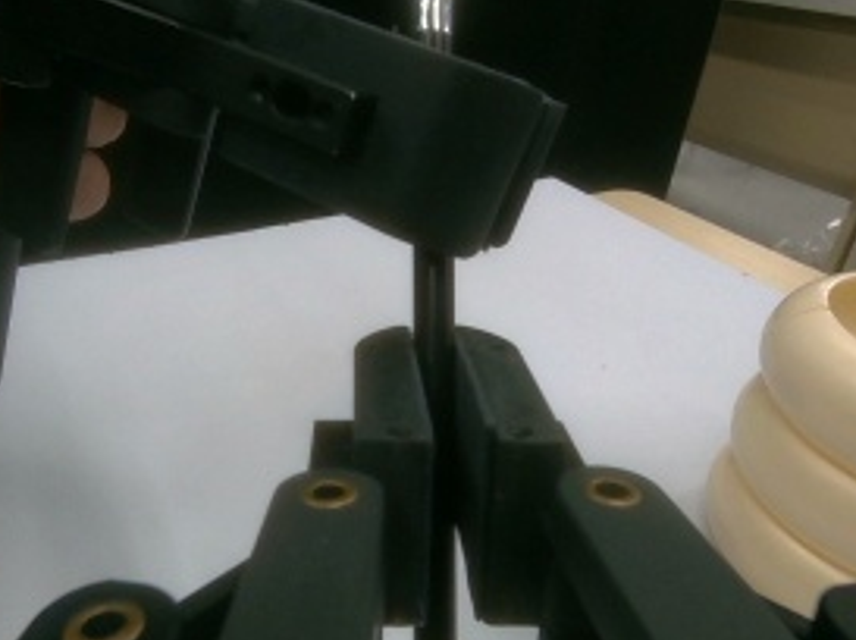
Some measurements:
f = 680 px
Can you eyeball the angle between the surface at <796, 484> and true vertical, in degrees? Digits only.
6
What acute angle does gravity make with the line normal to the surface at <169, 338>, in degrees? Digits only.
0
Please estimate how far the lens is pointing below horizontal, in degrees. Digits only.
32
